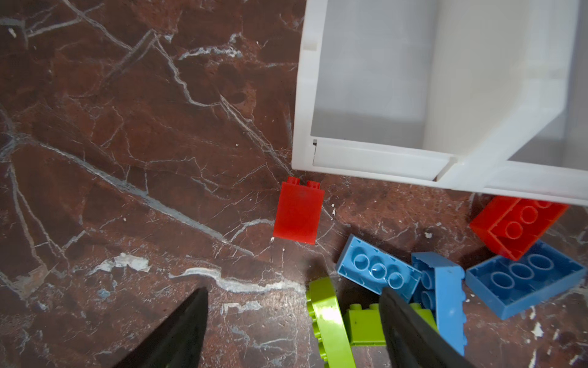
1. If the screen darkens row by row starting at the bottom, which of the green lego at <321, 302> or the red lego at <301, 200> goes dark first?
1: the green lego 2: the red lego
1
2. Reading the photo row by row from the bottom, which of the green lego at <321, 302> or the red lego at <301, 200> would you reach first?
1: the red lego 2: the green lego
2
